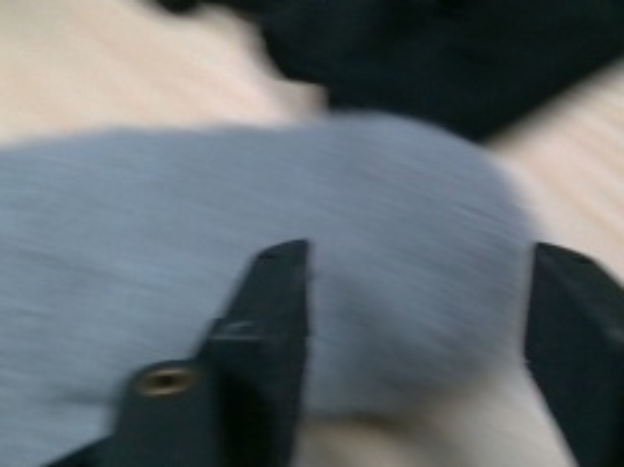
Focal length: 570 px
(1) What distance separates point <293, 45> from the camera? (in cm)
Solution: ~18.9 centimeters.
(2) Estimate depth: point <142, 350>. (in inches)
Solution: ~4.4 inches.
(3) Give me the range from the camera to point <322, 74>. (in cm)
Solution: ~18.0 centimeters.
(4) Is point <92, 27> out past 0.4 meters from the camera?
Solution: No.
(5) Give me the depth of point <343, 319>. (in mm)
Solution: ~109 millimeters.
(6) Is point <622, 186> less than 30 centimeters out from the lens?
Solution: Yes.
